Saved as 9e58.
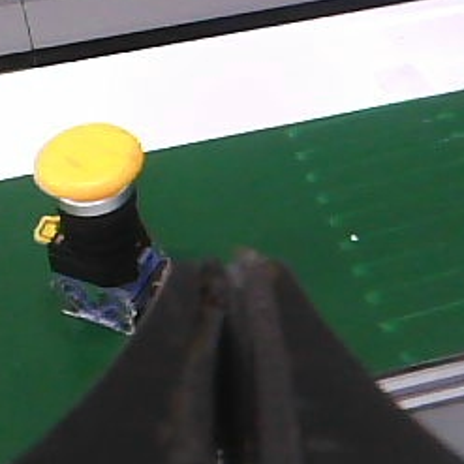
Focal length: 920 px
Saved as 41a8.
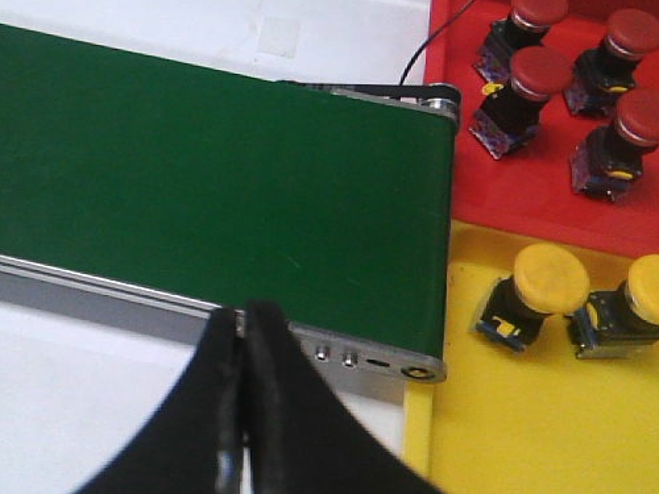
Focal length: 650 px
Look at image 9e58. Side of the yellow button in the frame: left.
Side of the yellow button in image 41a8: right.
